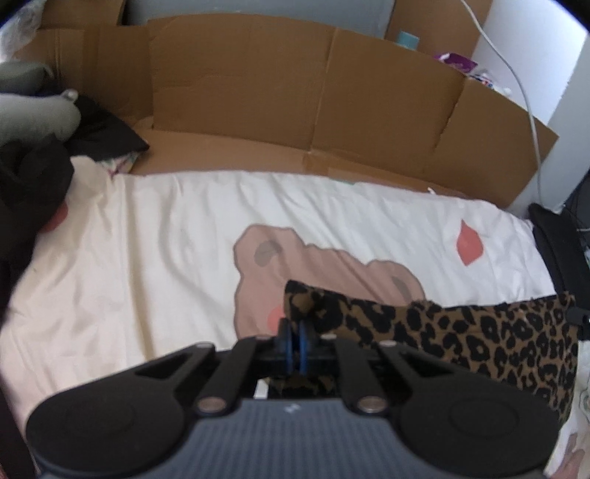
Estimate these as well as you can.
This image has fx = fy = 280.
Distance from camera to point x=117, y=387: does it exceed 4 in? no
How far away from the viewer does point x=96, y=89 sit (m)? 0.335 m
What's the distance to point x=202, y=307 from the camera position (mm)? 232 mm
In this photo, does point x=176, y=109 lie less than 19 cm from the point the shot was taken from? no
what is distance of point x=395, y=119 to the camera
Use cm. 37.5 cm
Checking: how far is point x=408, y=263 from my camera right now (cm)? 30.3 cm
